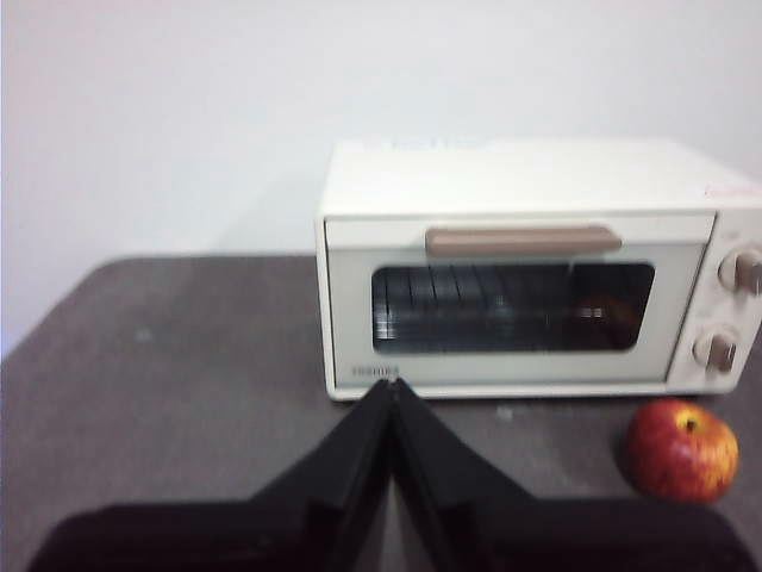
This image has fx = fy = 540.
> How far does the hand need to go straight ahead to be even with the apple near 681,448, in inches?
8 inches forward.
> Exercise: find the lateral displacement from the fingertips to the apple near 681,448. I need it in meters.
For the apple near 681,448: 0.20 meters right.
